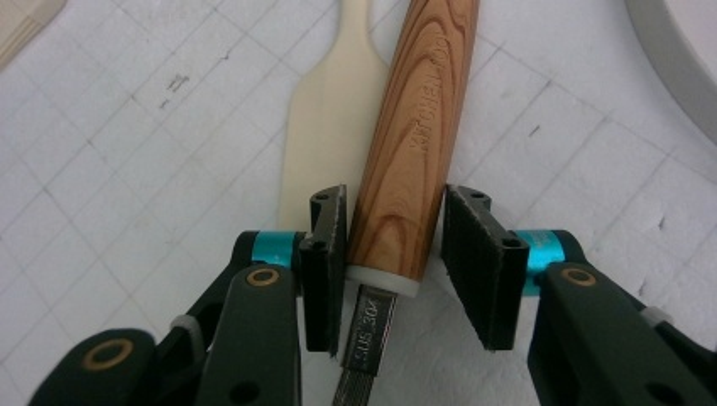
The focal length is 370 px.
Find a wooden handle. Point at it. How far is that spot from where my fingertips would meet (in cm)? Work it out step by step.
Where the fingertips would meet: at (388, 223), depth: about 11.2 cm
Wooden handle: at (416, 127), depth: about 8.8 cm
Forward = object depth - fingertip depth = 8.8 - 11.2 = -2.4 cm
Right of the fingertips: about 0.5 cm
Down from the fingertips: about -2.4 cm
Total distance = sqrt(forward^2 + right^2 + down^2) = sqrt((-2.4)^2 + 0.5^2 + (-2.4)^2) = 3.4 cm
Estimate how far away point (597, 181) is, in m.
0.105
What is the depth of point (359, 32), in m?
0.125
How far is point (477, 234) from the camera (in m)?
0.073
